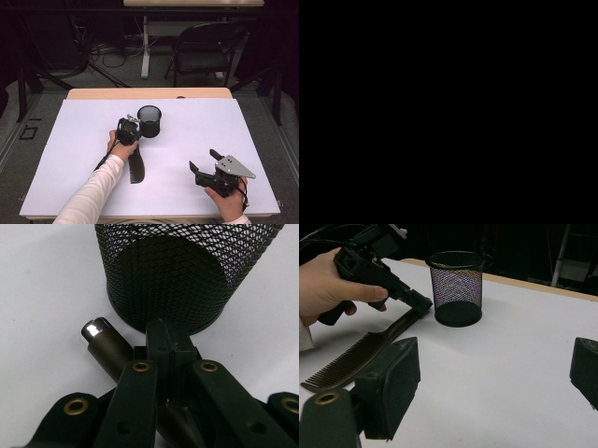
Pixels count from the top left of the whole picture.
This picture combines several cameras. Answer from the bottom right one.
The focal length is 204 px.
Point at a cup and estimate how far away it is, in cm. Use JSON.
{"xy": [458, 287], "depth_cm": 29.0}
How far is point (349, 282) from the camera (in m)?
0.238
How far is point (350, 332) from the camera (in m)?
0.311
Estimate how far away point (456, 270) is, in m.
0.272
